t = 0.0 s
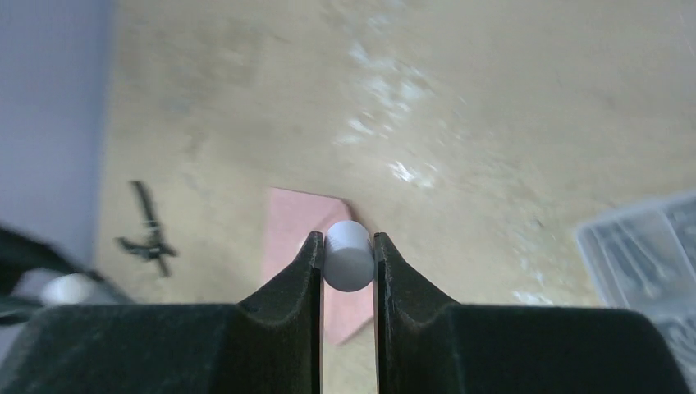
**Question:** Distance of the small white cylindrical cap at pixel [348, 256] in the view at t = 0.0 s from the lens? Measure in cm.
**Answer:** It's about 13.3 cm away.

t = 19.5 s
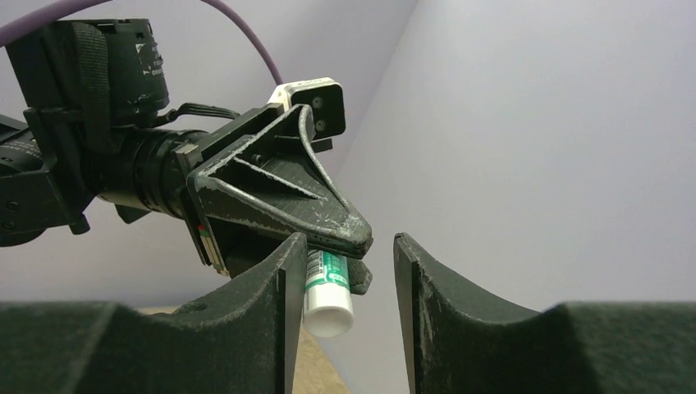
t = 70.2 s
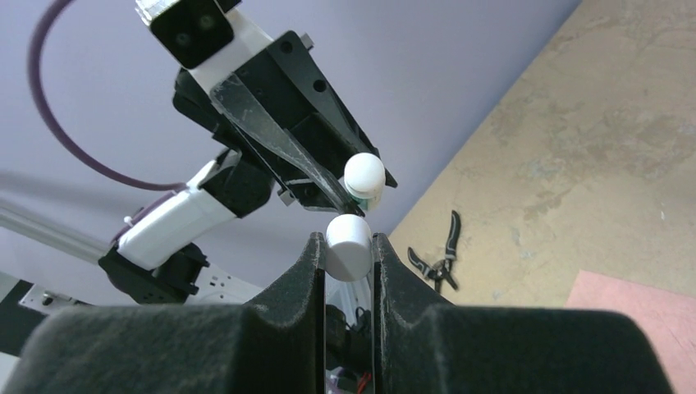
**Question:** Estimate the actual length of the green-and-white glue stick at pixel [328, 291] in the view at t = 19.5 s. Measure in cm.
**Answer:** I'd put the green-and-white glue stick at pixel [328, 291] in the view at t = 19.5 s at 3.4 cm.

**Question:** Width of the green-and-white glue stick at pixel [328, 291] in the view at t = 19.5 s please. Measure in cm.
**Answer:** I'd say 1.7 cm.

